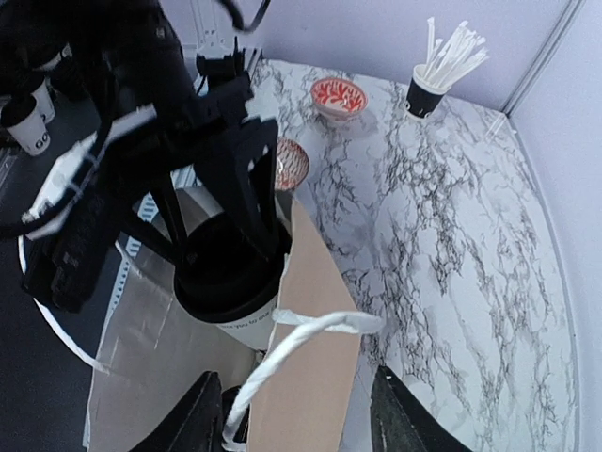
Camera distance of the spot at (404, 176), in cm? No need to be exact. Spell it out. Fifty-nine centimetres
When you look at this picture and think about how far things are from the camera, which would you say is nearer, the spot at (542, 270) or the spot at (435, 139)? The spot at (542, 270)
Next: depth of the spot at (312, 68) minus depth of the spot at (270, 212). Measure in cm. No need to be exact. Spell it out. Fifty-five centimetres
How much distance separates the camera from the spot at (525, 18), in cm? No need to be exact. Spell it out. Fifty-five centimetres
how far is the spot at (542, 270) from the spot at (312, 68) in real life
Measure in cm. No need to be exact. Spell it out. Seventy centimetres
